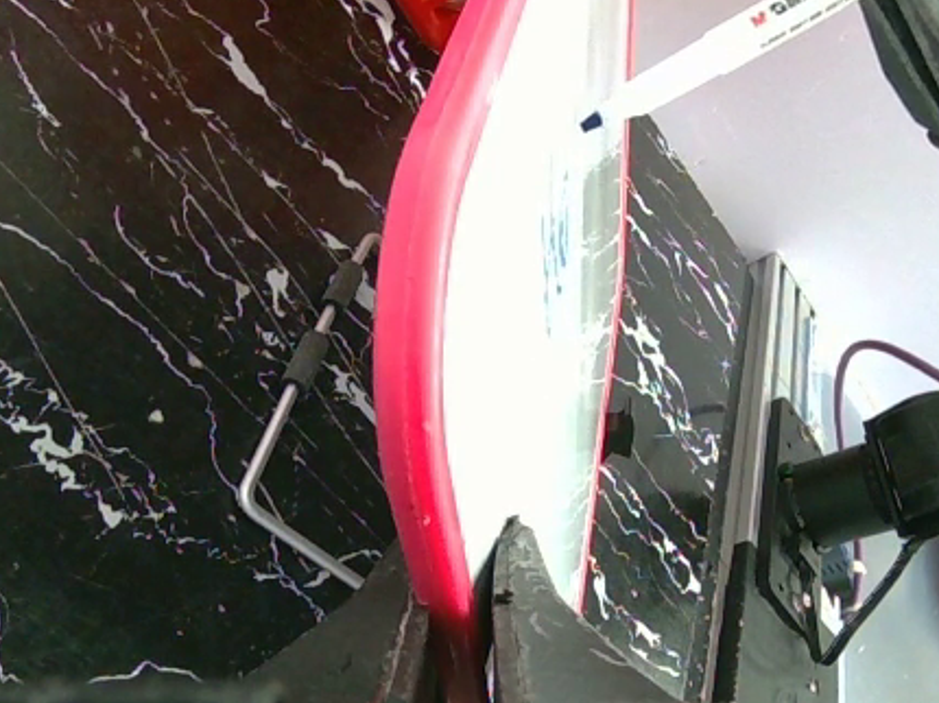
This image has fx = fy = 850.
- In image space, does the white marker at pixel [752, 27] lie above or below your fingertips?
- Above.
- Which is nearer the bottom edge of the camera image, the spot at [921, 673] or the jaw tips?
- The spot at [921, 673].
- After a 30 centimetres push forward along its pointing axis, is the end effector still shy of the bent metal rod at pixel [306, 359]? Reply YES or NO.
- NO.
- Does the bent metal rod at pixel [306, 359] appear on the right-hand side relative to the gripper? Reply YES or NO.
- NO.
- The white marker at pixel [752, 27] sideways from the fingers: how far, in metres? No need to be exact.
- Right by 0.06 metres.
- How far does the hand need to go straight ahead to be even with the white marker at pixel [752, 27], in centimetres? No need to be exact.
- About 11 centimetres.
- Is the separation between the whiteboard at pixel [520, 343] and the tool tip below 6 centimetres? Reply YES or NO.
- YES.
